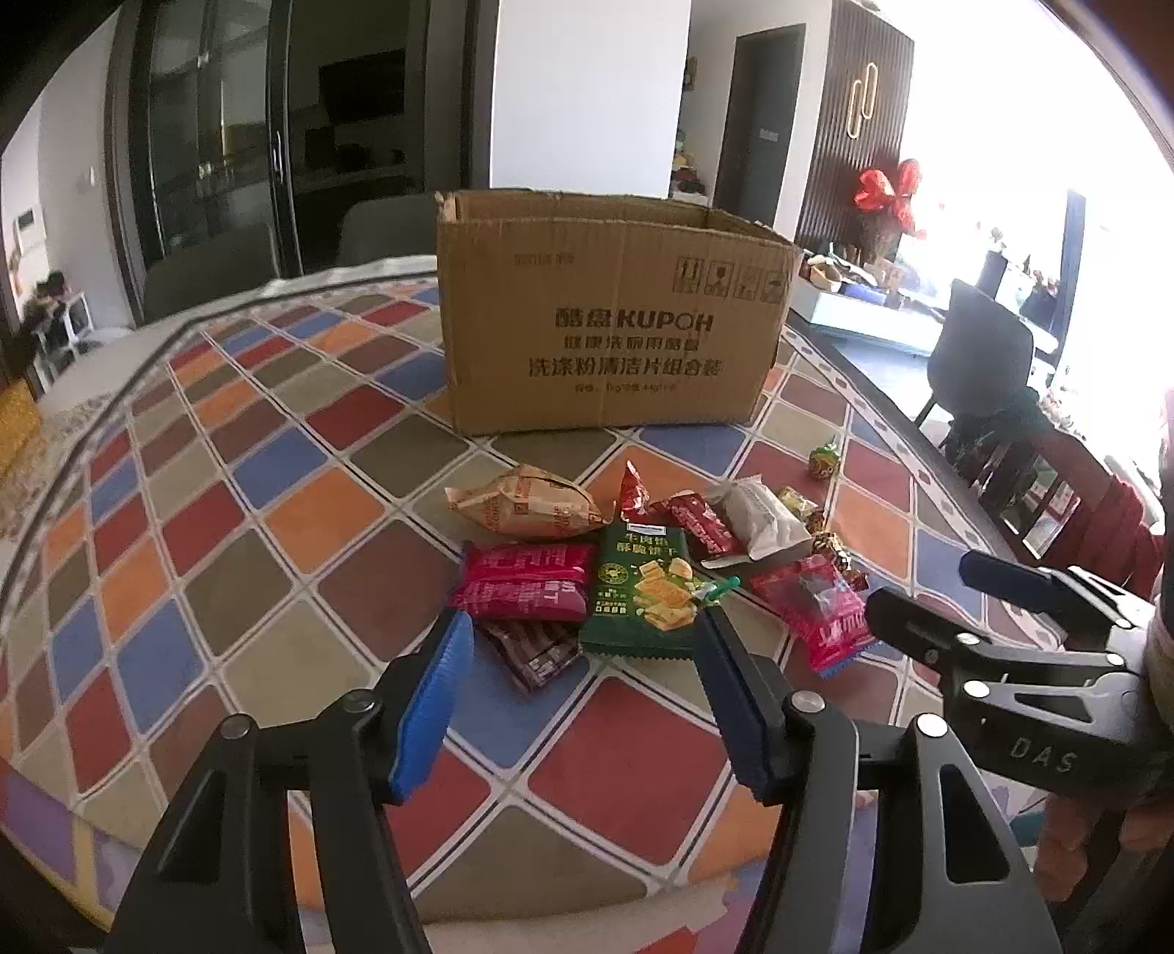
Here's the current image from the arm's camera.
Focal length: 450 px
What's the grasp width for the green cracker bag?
Best guess: 4 centimeters.
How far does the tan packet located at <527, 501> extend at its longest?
About 7 centimeters, I think.
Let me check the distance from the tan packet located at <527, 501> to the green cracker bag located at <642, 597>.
Just about 7 centimeters.
